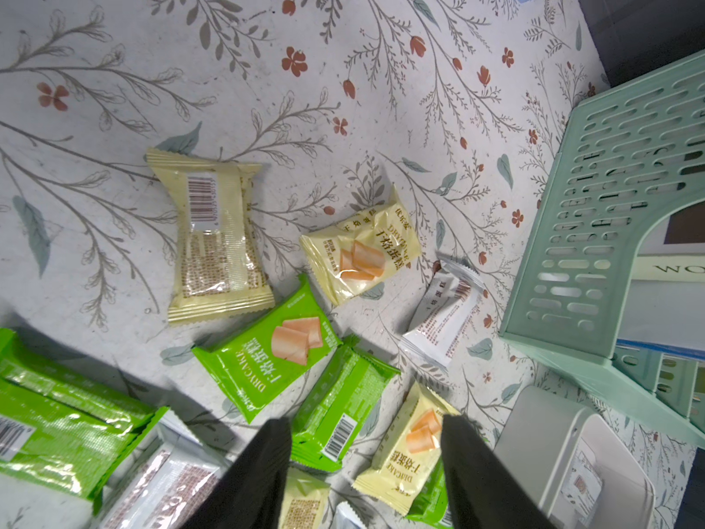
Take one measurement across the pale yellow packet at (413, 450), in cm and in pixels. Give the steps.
True size ~ 4.5 cm
Edges: (385, 434), (435, 464)
Apparent size = sqrt((435 - 385)**2 + (464 - 434)**2) = 58 px
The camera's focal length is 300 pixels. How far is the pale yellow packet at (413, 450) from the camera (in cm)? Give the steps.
Distance = focal length * true size / apparent size = 300 * 4.5 / 58 = 23.3 cm
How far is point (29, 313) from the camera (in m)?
0.14
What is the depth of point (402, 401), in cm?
23.6
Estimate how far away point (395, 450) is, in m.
0.21
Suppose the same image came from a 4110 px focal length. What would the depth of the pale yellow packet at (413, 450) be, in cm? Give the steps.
Distance = focal length * true size / apparent size = 4110 * 4.5 / 58 = 318.9 cm
